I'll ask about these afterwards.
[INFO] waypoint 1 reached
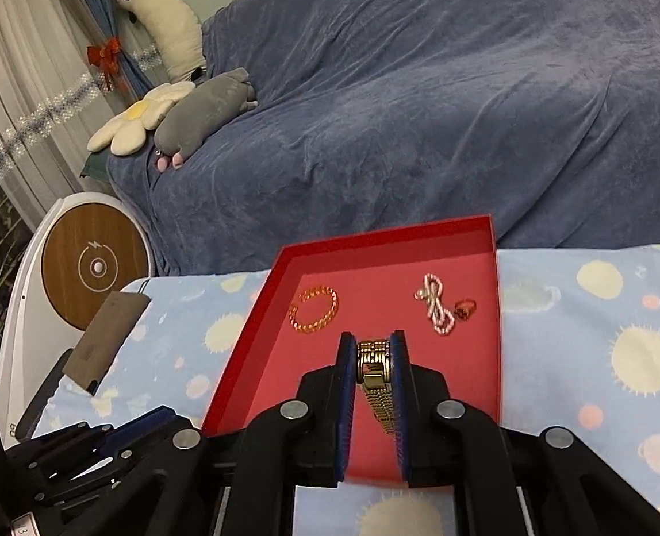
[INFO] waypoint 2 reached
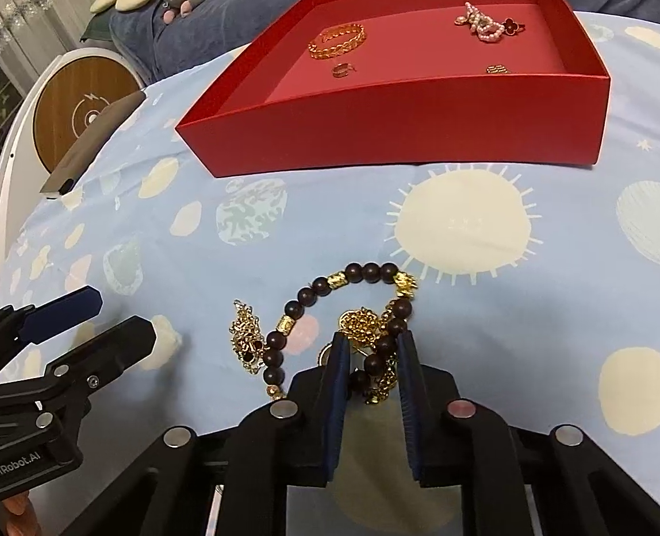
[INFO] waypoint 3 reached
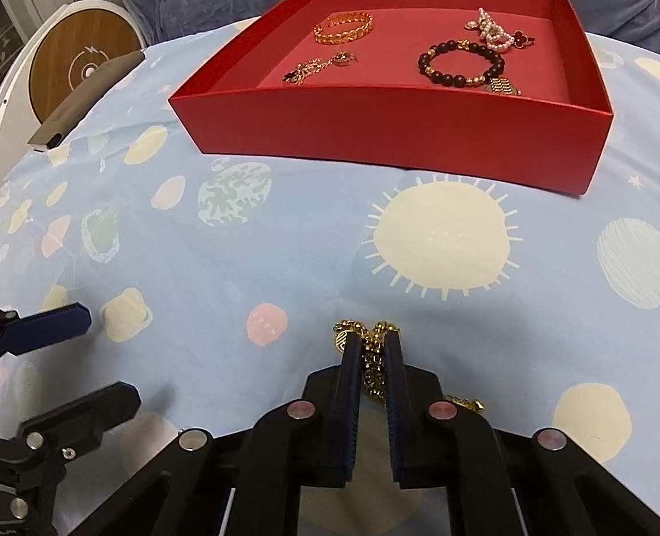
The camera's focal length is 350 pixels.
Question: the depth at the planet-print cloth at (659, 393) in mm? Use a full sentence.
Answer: The planet-print cloth at (659, 393) has a depth from the camera of 87 mm.

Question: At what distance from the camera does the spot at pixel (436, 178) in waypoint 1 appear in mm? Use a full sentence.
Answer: The z-distance from the camera to the spot at pixel (436, 178) in waypoint 1 is 719 mm.

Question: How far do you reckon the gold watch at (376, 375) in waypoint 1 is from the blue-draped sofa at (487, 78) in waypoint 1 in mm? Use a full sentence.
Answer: The direct distance between the gold watch at (376, 375) in waypoint 1 and the blue-draped sofa at (487, 78) in waypoint 1 works out to 764 mm.

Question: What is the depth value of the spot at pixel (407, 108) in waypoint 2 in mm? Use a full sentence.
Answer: Relative to the camera, the spot at pixel (407, 108) in waypoint 2 sits at a depth of 142 mm.

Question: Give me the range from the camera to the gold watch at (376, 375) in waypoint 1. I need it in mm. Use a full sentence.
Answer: Looking through the camera, the gold watch at (376, 375) in waypoint 1 is about 120 mm away.

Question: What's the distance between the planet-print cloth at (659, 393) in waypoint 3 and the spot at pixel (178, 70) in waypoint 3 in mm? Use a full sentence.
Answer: The distance from the planet-print cloth at (659, 393) in waypoint 3 to the spot at pixel (178, 70) in waypoint 3 is 488 mm.

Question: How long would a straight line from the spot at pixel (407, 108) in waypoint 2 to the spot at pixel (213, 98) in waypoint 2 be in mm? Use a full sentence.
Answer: A straight line from the spot at pixel (407, 108) in waypoint 2 to the spot at pixel (213, 98) in waypoint 2 would be 154 mm long.

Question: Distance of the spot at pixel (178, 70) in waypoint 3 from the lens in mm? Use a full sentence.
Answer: In camera coordinates, the spot at pixel (178, 70) in waypoint 3 has a depth of 340 mm.

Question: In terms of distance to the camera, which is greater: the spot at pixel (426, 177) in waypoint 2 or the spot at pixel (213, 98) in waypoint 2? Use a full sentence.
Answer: Of the pair the spot at pixel (426, 177) in waypoint 2 and the spot at pixel (213, 98) in waypoint 2, the one farther out is the spot at pixel (213, 98) in waypoint 2.

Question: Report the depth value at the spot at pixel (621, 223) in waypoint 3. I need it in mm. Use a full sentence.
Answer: The distance between the lens and the spot at pixel (621, 223) in waypoint 3 is 125 mm.

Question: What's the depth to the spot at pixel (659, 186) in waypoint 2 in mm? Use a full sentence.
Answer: The depth at the spot at pixel (659, 186) in waypoint 2 is 111 mm.

